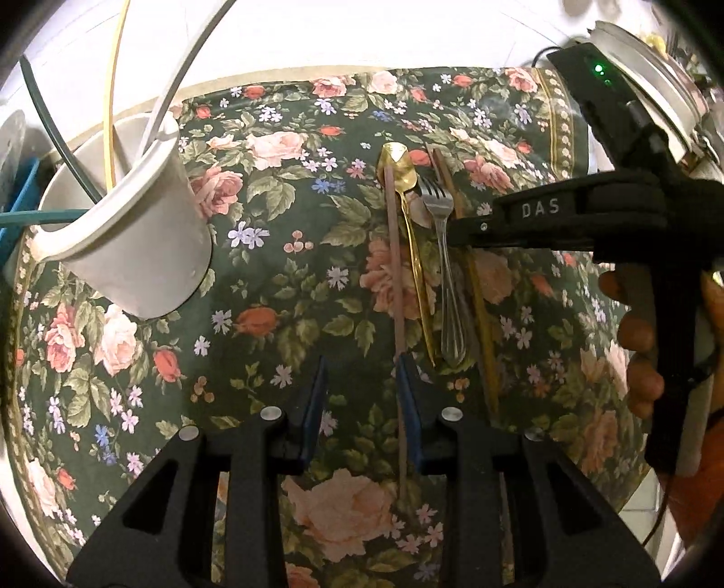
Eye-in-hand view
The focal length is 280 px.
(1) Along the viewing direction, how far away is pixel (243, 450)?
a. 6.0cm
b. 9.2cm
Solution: a. 6.0cm
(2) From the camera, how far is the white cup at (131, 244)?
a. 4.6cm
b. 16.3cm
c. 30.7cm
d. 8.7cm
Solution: d. 8.7cm
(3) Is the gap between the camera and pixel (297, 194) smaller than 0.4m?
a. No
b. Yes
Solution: b. Yes
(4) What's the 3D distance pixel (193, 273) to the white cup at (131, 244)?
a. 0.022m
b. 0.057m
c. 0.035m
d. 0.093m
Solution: b. 0.057m
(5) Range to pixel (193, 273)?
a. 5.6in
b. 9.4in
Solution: a. 5.6in
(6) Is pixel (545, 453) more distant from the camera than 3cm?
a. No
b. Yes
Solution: b. Yes
